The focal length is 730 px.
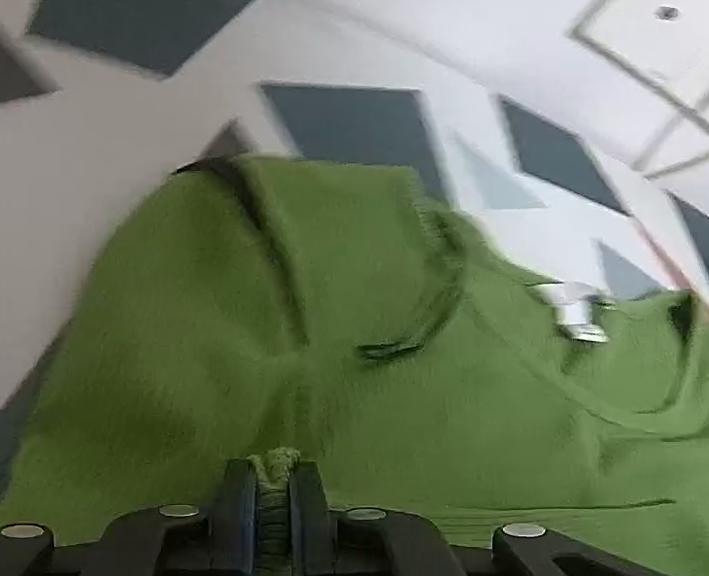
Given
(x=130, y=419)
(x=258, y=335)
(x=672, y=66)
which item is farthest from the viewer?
(x=672, y=66)

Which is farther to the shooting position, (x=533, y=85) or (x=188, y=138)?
(x=533, y=85)

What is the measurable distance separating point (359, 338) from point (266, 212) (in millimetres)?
53

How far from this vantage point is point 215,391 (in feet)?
0.63

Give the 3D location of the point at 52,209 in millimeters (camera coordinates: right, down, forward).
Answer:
(-94, -25, 214)

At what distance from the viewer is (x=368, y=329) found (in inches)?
9.74

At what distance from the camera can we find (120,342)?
185mm

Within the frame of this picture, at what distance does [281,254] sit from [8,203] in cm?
9.0

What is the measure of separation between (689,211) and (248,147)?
0.40 meters

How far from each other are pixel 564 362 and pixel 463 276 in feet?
0.20

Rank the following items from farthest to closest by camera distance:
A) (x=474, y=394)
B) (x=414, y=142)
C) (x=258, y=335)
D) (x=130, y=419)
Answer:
(x=414, y=142) → (x=474, y=394) → (x=258, y=335) → (x=130, y=419)

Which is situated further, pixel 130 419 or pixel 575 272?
pixel 575 272

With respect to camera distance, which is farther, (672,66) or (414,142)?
(672,66)

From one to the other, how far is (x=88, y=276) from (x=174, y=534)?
124mm

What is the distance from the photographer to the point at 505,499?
9.32 inches

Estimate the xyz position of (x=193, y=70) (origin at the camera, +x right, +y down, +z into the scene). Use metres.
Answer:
(-0.067, -0.093, 0.295)

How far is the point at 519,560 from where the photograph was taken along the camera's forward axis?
87 millimetres

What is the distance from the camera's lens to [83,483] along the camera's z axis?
0.16m

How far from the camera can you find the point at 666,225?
48.6 cm

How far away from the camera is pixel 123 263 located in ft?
0.67

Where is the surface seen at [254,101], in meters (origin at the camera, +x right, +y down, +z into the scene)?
(-0.042, -0.080, 0.304)

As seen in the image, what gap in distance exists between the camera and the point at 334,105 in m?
0.33

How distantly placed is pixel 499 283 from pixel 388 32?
18.5cm
